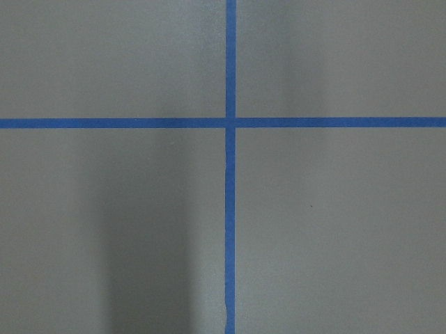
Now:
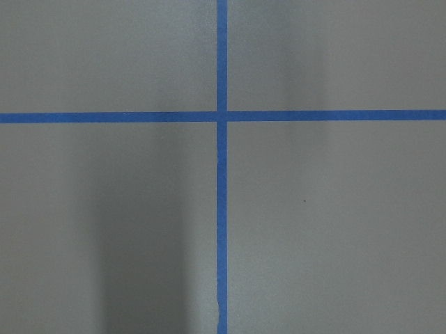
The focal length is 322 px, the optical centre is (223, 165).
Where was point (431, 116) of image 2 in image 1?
[434, 123]
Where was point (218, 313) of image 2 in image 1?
[226, 316]
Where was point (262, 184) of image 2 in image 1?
[269, 189]
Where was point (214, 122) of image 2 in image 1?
[223, 129]
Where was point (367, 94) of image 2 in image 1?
[372, 101]
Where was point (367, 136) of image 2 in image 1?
[372, 142]
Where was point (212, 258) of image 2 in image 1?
[220, 262]
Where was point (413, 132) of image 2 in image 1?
[417, 139]
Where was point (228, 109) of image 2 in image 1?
[236, 116]
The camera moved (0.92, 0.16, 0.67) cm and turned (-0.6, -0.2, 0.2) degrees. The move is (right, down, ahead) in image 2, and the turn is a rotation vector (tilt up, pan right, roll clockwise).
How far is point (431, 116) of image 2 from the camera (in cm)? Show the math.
Same point in image 1: (434, 123)
Lens distortion: small
With the camera's turn undone = (434, 123) rotated by (0.6, 0.2, -0.2) degrees = (436, 119)
Shift in x = 436 - 431 = 5 px, too small to triangulate
Estimated depth ≈ 31.5 cm
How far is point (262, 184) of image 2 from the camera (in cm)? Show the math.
Same point in image 1: (269, 189)
Lens distortion: small
With the camera's turn undone = (269, 189) rotated by (0.6, 0.2, -0.2) degrees = (270, 185)
Shift in x = 270 - 262 = 8 px, too small to triangulate
Estimated depth ≈ 31.9 cm
